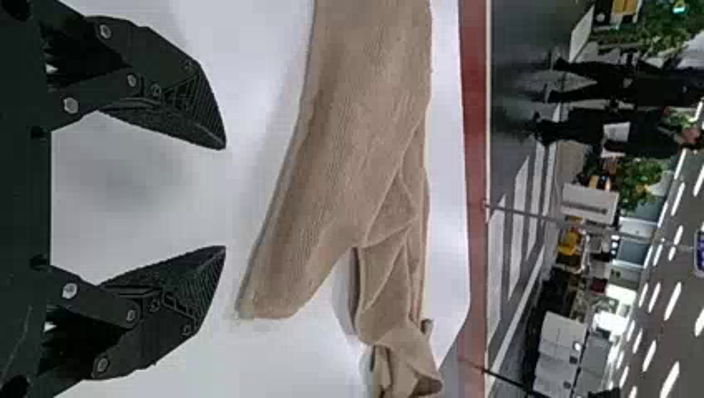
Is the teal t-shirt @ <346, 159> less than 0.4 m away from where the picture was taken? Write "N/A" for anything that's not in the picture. N/A
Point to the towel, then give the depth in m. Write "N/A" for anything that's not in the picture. <349, 150>, 0.291 m
